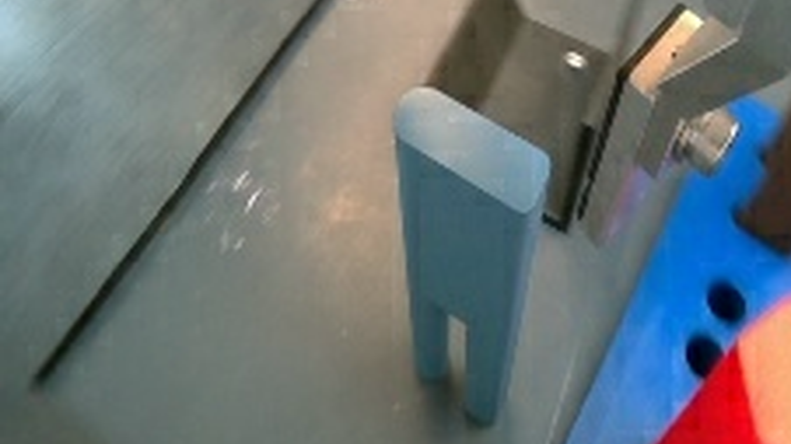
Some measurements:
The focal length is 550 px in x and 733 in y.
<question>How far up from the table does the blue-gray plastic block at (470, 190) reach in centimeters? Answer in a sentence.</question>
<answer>The blue-gray plastic block at (470, 190) rises 15.0 cm from the table.</answer>
